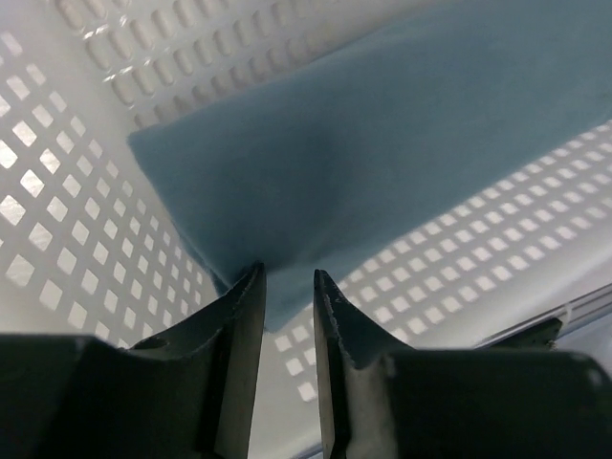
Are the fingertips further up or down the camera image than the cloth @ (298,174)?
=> Down.
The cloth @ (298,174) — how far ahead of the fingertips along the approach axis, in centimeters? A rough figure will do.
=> 2 cm.
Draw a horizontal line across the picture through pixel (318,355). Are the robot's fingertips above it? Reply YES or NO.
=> YES.
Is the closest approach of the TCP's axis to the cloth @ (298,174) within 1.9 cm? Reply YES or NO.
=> NO.
